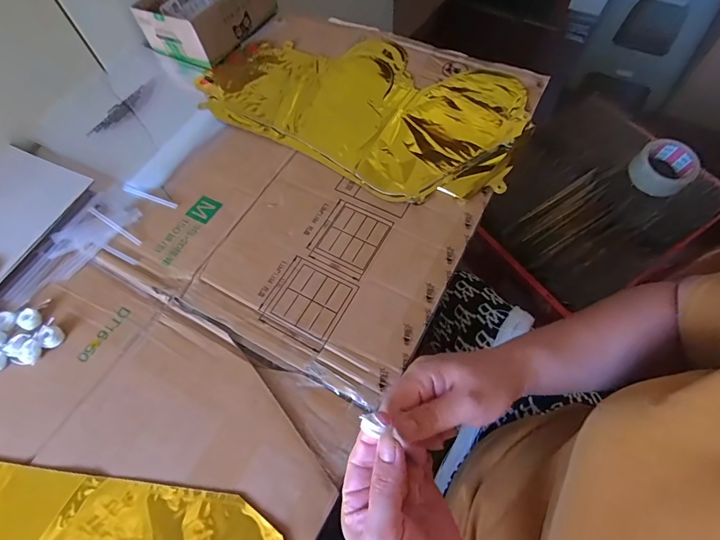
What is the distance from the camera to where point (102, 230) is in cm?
46.0

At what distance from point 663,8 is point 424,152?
1837 millimetres

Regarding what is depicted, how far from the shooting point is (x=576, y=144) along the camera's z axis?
79.7 cm

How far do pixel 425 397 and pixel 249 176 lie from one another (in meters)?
0.353

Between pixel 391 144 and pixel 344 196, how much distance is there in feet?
0.323

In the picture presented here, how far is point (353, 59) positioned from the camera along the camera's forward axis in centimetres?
59.4

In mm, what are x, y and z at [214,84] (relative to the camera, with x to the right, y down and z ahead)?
(-221, -280, 590)

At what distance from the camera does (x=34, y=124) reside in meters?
0.594

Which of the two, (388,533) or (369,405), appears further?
(369,405)

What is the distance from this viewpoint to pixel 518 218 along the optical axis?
2.308ft

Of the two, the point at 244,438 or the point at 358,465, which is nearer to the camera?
the point at 358,465

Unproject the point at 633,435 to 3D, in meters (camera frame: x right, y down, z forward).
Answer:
(0.161, 0.097, 0.229)

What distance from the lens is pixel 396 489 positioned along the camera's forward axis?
234 mm

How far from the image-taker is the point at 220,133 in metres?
0.531

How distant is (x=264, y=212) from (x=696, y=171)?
830 mm

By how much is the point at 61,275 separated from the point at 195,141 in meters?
0.235

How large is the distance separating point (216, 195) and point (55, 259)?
19.4 cm

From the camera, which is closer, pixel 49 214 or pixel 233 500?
pixel 233 500

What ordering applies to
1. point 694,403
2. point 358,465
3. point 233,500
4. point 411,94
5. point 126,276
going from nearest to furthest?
point 694,403, point 358,465, point 233,500, point 126,276, point 411,94

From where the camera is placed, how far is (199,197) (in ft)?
1.589

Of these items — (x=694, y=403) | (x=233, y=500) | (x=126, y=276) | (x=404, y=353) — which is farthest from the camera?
(x=126, y=276)

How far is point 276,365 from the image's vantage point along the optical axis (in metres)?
0.384

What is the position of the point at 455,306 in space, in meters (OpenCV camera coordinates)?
(0.159, 0.061, 0.645)
